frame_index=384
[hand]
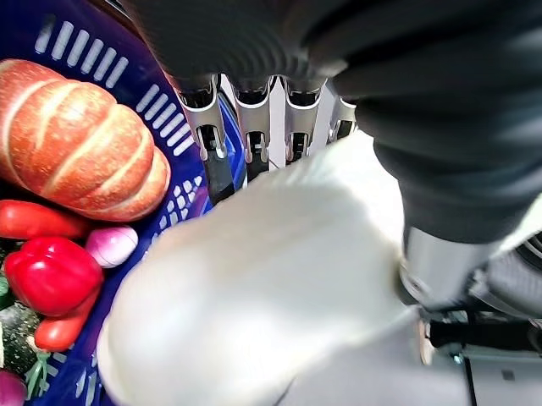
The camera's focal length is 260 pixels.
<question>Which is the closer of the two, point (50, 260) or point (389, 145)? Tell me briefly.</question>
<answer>Point (389, 145), by the look of it.</answer>
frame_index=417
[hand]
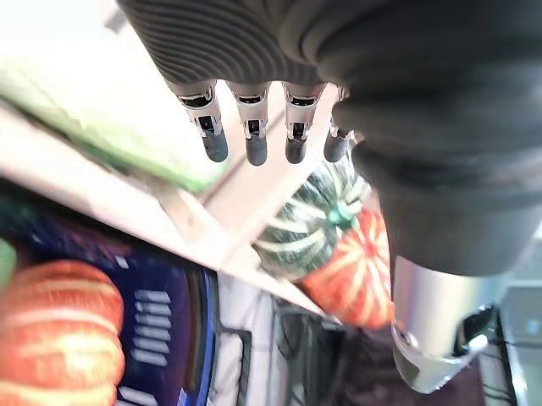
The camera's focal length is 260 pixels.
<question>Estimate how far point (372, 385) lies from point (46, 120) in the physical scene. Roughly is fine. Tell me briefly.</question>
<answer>About 116 cm.</answer>
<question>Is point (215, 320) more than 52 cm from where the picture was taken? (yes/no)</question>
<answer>no</answer>
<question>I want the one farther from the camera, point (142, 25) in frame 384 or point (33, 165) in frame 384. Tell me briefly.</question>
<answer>Farther: point (33, 165) in frame 384</answer>
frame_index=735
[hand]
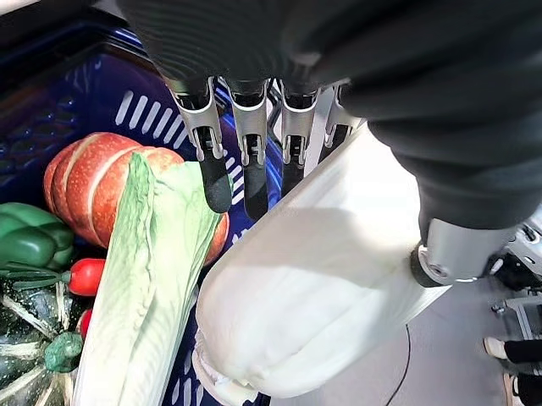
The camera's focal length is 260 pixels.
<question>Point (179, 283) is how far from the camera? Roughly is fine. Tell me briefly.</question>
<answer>Approximately 24 cm.</answer>
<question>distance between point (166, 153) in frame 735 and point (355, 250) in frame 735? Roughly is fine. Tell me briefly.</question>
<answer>~28 cm</answer>
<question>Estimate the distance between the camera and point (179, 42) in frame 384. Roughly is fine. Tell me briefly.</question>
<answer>Roughly 7 cm.</answer>
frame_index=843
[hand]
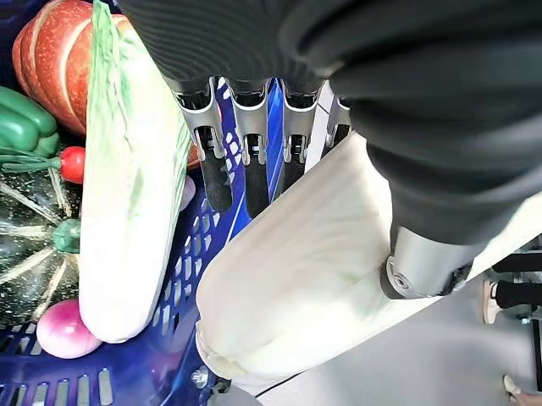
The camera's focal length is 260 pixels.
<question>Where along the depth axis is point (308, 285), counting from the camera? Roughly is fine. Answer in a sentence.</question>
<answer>I'd say 11 cm.</answer>
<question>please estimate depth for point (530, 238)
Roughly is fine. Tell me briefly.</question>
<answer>11 cm.</answer>
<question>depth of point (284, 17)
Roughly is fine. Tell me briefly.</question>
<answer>Approximately 5 cm.</answer>
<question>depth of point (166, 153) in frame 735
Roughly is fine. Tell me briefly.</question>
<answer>Roughly 31 cm.</answer>
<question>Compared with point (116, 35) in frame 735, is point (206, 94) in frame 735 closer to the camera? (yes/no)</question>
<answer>yes</answer>
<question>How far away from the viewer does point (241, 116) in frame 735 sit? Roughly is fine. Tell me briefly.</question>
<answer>Estimated at 13 cm.</answer>
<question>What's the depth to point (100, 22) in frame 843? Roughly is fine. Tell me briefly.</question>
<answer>20 cm.</answer>
